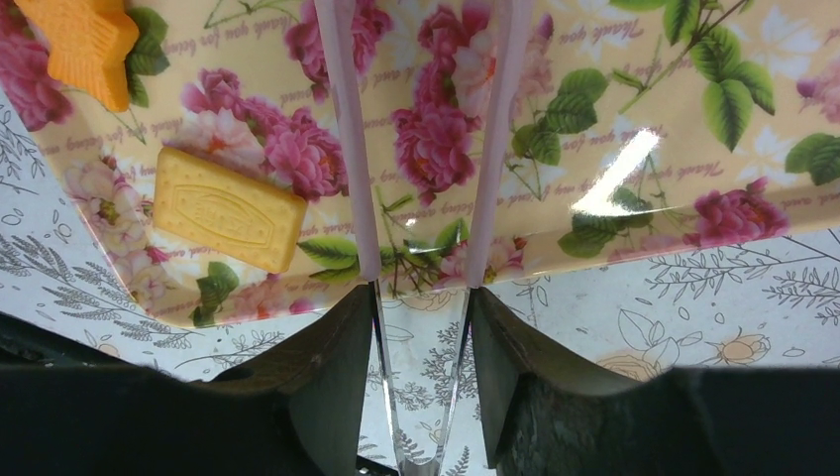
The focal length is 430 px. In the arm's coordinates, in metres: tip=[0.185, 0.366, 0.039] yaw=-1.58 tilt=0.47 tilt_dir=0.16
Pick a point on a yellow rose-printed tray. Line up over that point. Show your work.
Yellow rose-printed tray: pixel (675, 149)
Going straight down, the gripper lands at: (426, 267)
Offset right in the image ≈ 0.088 m
Offset up in the image ≈ 0.046 m
Image right, in the arm's axes = (cos(yaw), sin(yaw)) = (cos(-1.58), sin(-1.58)) = (-0.009, -1.000)
Image up, in the arm's axes = (-sin(yaw), cos(yaw)) = (1.000, -0.009)
Move = offset right * image right + offset up * image up = 0.088 * (-0.009, -1.000) + 0.046 * (1.000, -0.009) = (0.045, -0.088) m
Target = tip + move = (0.185, 0.366) + (0.045, -0.088) = (0.230, 0.278) m
Length of the move = sqrt(0.045^2 + (-0.088)^2) = 0.099 m
Already lined up (within 0.02 m)? 0.099 >= 0.02, so no
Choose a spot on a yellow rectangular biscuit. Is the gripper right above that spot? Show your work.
Yellow rectangular biscuit: pixel (220, 208)
Going straight down, the gripper lands at: (426, 267)
Offset right in the image ≈ -0.078 m
Offset up in the image ≈ 0.023 m
Image right, in the arm's axes = (cos(yaw), sin(yaw)) = (cos(-1.58), sin(-1.58)) = (-0.009, -1.000)
Image up, in the arm's axes = (-sin(yaw), cos(yaw)) = (1.000, -0.009)
Move = offset right * image right + offset up * image up = -0.078 * (-0.009, -1.000) + 0.023 * (1.000, -0.009) = (0.024, 0.078) m
Target = tip + move = (0.185, 0.366) + (0.024, 0.078) = (0.209, 0.444) m
Length of the move = sqrt(0.024^2 + 0.078^2) = 0.082 m
Lined up (within 0.02 m)? 0.082 >= 0.02, so no
